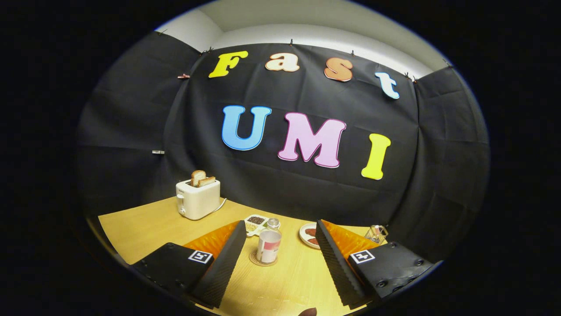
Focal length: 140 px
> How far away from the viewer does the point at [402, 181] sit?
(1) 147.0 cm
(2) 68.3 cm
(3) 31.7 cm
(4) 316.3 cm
(2)
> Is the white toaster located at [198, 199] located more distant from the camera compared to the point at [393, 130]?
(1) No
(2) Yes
(1)
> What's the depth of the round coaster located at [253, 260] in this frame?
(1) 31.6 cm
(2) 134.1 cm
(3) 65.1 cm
(1)
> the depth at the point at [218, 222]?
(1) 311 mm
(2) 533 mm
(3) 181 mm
(2)
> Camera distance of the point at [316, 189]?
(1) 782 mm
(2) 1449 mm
(1)
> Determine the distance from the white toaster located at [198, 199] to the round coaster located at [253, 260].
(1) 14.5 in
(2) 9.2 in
(1)
